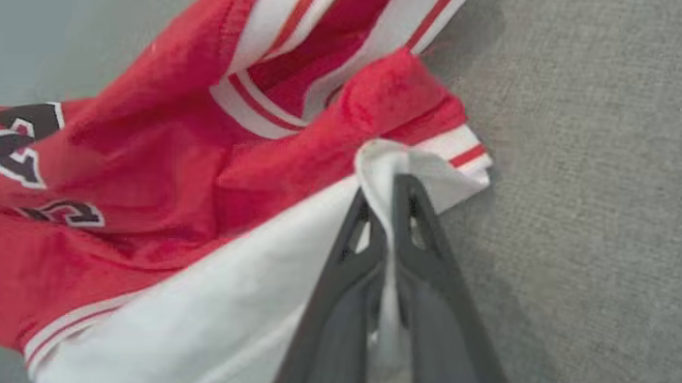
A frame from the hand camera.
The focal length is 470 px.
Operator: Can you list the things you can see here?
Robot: I can see a red garment with white trim and dark lettering, a white cloth, a dark two-fingered gripper and a grey surface underneath.
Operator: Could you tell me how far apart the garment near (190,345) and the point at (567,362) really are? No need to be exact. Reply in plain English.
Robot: The distance separating the garment near (190,345) and the point at (567,362) is roughly 0.10m.
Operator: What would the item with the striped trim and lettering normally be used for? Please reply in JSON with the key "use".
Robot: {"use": "being worn as clothing"}
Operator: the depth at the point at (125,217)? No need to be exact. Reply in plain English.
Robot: The z-distance from the camera to the point at (125,217) is 0.17m.
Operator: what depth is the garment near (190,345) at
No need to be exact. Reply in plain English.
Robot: The garment near (190,345) sits 0.12m from the camera.
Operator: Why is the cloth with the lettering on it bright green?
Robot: It's red, not green.
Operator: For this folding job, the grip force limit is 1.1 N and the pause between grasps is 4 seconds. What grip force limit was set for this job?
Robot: The grip force limit is set to 1.1 N.
